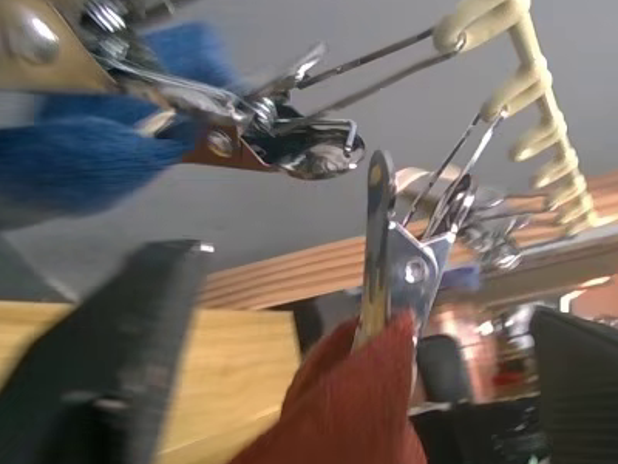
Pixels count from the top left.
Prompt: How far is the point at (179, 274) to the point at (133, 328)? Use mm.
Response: 14 millimeters

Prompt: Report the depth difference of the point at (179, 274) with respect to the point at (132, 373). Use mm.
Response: 20 millimeters

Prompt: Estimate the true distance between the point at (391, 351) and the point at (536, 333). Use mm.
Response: 25 millimeters

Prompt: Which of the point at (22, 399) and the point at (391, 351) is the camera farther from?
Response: the point at (391, 351)

